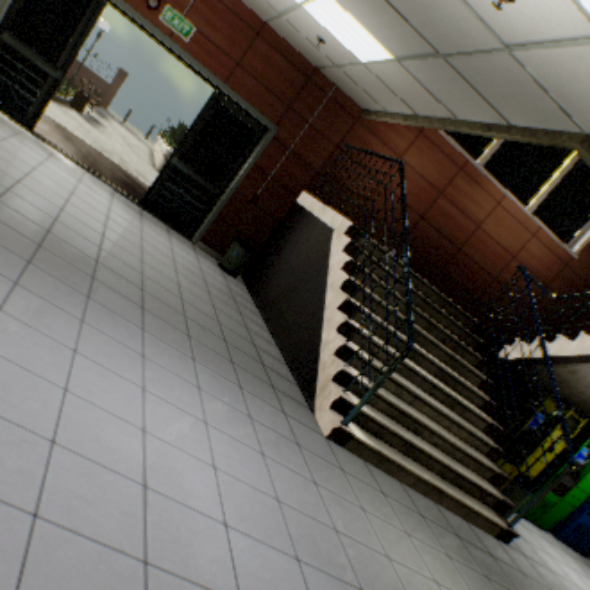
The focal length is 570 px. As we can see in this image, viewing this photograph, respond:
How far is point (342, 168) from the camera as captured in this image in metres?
9.71

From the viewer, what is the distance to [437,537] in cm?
501

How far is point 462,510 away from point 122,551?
15.4ft

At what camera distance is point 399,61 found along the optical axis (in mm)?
6338

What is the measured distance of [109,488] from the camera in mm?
2488

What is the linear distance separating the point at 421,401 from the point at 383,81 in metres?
3.88

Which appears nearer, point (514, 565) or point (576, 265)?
point (514, 565)

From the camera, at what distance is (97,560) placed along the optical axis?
6.77 ft

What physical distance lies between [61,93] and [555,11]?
21203 millimetres

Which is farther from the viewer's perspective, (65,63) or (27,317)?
(65,63)

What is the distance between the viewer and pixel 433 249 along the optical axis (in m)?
10.6

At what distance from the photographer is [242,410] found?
4467 millimetres

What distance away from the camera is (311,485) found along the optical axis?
4.12m

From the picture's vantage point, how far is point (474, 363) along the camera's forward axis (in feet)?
26.2

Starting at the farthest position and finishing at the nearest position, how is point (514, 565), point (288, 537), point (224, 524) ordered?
point (514, 565)
point (288, 537)
point (224, 524)

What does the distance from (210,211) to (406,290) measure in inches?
187

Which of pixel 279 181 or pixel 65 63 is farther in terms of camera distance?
pixel 279 181

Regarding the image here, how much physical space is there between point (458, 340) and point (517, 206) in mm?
4078

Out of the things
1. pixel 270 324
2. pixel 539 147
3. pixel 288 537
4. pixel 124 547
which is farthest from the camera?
pixel 539 147

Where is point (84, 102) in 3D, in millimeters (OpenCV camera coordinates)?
(-7713, -6909, 20663)

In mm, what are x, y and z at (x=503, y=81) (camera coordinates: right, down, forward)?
(1668, -1720, 5056)

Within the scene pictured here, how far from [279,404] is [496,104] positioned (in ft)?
11.1

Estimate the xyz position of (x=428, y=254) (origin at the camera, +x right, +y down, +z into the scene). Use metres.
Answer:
(2.31, -0.67, 10.63)
